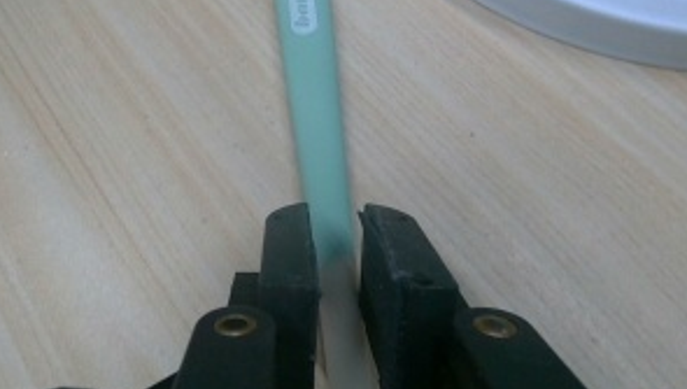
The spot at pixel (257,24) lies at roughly fifteen centimetres from the camera.
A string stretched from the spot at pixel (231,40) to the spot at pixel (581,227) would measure ten centimetres.
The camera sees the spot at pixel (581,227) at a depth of twelve centimetres.
